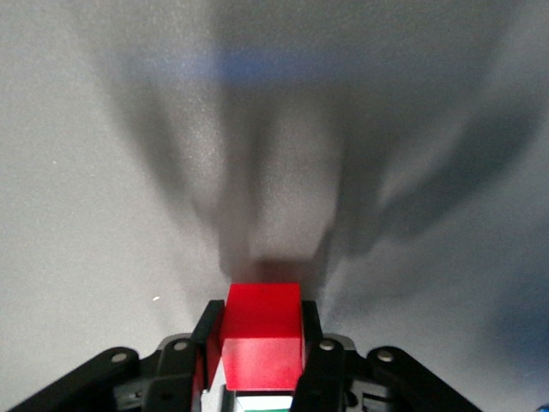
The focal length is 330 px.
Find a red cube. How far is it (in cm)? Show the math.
Pixel: (261, 331)
Edge pixels: (262, 283), (262, 391)
Size in pixels = 391 - 283 = 108 px
Physical size ≈ 4.8 cm
Depth = focal length × physical size / size in pixels = 330 × 4.8 / 108 = 14.7 cm
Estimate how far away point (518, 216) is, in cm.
14.0
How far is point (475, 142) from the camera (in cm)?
11.7
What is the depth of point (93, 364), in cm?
10.7
